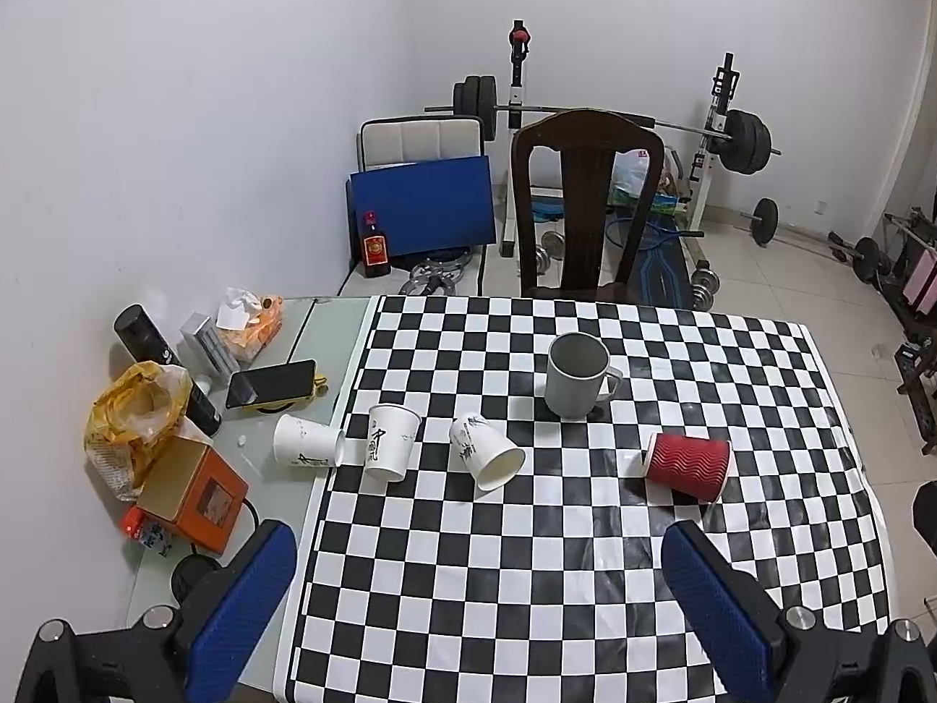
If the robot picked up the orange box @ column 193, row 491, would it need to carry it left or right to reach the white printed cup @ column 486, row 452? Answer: Right.
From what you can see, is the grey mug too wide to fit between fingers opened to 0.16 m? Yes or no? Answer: No.
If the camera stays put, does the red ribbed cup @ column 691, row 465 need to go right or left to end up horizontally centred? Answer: Left.
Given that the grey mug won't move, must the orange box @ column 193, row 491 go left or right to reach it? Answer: Right.
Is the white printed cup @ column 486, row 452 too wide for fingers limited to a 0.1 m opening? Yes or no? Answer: No.
